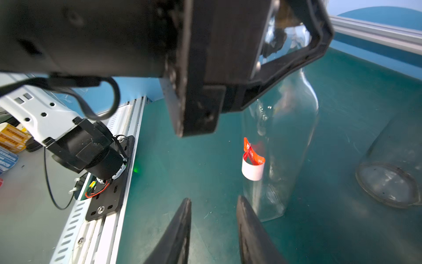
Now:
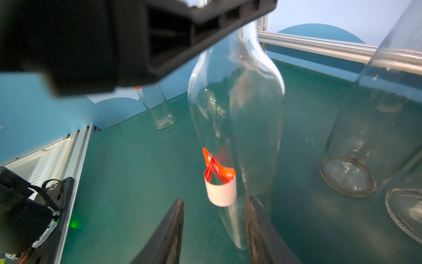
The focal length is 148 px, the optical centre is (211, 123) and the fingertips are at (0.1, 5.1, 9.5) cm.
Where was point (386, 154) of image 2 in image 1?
out of view
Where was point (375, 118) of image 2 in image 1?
out of view
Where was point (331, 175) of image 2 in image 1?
[367, 180]
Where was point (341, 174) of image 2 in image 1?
[380, 181]
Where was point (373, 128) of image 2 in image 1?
out of view
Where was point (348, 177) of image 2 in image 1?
[387, 186]
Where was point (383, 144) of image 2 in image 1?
out of view
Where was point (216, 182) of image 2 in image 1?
[249, 162]
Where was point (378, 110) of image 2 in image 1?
out of view
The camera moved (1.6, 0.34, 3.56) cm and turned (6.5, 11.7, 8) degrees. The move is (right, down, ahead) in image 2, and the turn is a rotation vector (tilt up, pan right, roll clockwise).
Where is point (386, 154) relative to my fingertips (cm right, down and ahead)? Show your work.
Same point in image 1: out of view, so can't triangulate
Estimated depth ≈ 16.8 cm
Right of the camera = (x − centre x) × depth ÷ focal length = (386 − 211) × 16.8 ÷ 148 = 19.9 cm
Down from the camera = (y − centre y) × depth ÷ focal length = (154 − 123) × 16.8 ÷ 148 = 3.5 cm
From the fingertips = (right, down, depth) − fingertips = (19.9, 3.5, 16.8) − (0.1, 5.1, 9.5) = (19.8, -1.6, 7.3) cm
If I closed now, would that point be between the fingertips? no
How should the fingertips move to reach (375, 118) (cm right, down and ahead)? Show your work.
Same point in image 1: out of view, so can't triangulate
Estimated depth ≈ 16.8 cm
Right of the camera = (x − centre x) × depth ÷ focal length = (375 − 211) × 16.8 ÷ 148 = 18.6 cm
Down from the camera = (y − centre y) × depth ÷ focal length = (118 − 123) × 16.8 ÷ 148 = -0.6 cm
From the fingertips = (right, down, depth) − fingertips = (18.6, -0.6, 16.8) − (0.1, 5.1, 9.5) = (18.5, -5.7, 7.3) cm
If I closed now, would that point be between the fingertips? no
